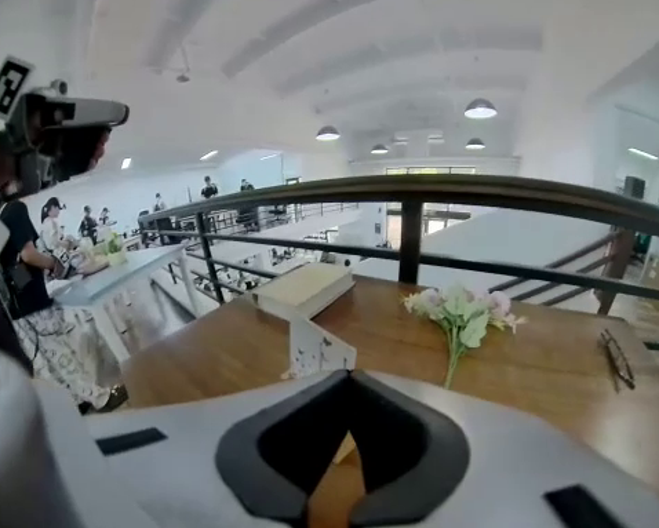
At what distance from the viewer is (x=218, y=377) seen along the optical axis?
1.010 ft

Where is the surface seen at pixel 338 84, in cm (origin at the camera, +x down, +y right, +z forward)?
(-406.3, 10.5, 387.4)

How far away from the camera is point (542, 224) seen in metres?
1.231

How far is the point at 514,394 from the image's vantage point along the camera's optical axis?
0.188 m

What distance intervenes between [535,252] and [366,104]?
516.9 centimetres

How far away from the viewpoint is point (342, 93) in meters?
4.139

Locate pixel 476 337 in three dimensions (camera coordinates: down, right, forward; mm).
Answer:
(116, 227, 268)

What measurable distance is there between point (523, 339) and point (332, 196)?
0.627m

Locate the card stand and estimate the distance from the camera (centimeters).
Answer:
[313, 345], 23.3 centimeters

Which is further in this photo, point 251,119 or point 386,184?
point 251,119

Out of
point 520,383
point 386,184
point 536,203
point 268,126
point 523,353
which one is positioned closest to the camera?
point 520,383

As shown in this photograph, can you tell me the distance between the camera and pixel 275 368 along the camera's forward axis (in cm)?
32.2

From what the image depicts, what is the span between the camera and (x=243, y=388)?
286 mm

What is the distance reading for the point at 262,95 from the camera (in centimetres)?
405.1

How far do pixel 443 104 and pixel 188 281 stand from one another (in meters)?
6.087

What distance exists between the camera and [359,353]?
0.326m

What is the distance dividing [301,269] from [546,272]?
0.675m

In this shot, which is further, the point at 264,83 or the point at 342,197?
the point at 264,83
